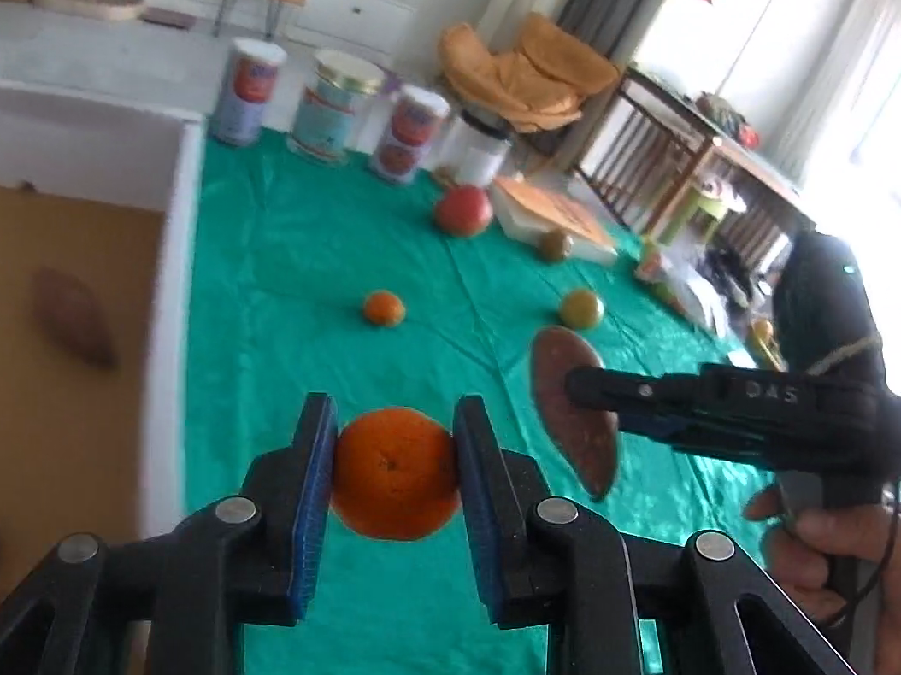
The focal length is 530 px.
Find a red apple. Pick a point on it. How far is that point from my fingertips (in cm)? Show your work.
Where the fingertips would meet: pixel (389, 411), depth ~ 13.1 cm
Red apple: pixel (466, 208), depth ~ 61.5 cm
Ahead = object depth - fingertip depth = 61.5 - 13.1 = 48.4 cm
Right of the fingertips ~ 9.0 cm
Down from the fingertips ~ -11.2 cm
Distance = sqrt(ahead**2 + right**2 + down**2) = sqrt(48.4**2 + 9.0**2 + (-11.2)**2) = 50.5 cm
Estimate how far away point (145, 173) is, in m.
0.427
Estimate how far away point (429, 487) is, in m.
0.105
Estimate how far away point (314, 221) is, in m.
0.554
